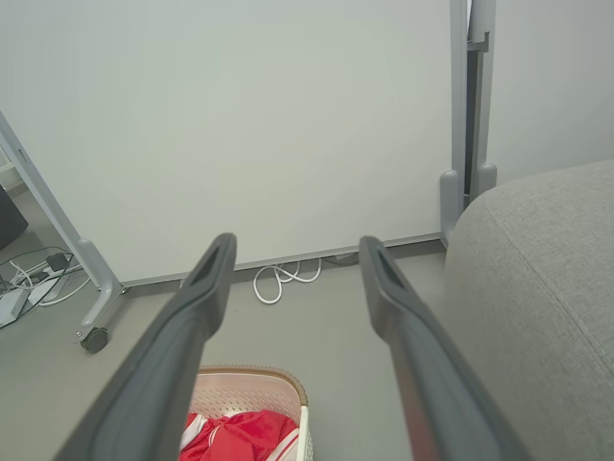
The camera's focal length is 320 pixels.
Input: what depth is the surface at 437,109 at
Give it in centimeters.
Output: ~63.1 cm
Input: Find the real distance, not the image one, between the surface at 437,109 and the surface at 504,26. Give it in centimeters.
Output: ~17.3 cm
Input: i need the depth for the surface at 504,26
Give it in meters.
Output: ~0.546 m
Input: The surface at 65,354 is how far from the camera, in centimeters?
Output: ~82.9 cm
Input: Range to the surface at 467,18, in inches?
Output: ~21.5 in
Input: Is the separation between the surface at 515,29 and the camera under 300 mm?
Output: no
